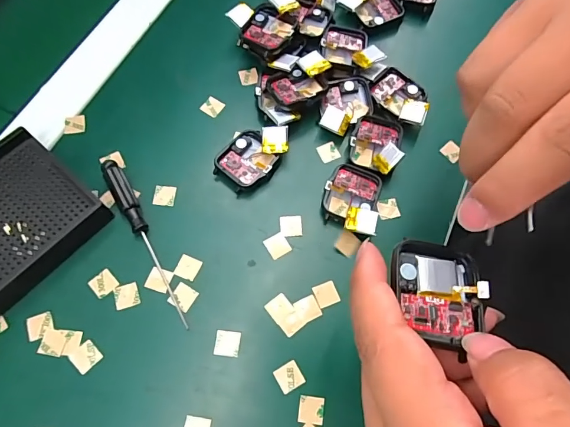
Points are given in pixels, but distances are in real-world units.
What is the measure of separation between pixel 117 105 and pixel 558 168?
1.014 feet

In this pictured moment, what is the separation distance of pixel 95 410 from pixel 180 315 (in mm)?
73

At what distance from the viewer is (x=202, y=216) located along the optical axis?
29.8cm

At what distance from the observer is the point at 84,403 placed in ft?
0.822

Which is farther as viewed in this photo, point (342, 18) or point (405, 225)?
point (342, 18)

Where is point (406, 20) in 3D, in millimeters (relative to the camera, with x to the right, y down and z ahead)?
(114, -181, 381)

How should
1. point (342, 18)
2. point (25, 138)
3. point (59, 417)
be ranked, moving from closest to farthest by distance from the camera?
point (59, 417) < point (25, 138) < point (342, 18)

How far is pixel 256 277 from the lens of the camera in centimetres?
28.3

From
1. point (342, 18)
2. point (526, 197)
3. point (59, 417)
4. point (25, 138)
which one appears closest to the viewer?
point (526, 197)

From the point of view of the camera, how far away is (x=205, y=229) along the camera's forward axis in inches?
11.60

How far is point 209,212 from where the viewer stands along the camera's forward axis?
0.299 m

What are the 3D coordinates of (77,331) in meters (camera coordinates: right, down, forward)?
(-0.134, 0.077, 0.264)

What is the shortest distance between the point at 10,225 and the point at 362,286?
0.243 m

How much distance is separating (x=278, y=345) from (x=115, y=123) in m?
0.213

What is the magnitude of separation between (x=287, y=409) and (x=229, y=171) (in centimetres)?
16.6

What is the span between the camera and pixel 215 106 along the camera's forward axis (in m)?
0.331

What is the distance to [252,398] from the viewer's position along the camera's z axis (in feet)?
0.833

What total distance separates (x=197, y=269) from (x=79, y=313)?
0.081 m

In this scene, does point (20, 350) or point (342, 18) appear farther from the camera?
point (342, 18)

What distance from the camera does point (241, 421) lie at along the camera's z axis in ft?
0.818

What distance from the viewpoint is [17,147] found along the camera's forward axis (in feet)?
0.968

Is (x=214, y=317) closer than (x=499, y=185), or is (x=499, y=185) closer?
(x=499, y=185)

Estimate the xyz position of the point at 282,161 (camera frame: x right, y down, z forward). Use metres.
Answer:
(-0.002, -0.039, 0.311)
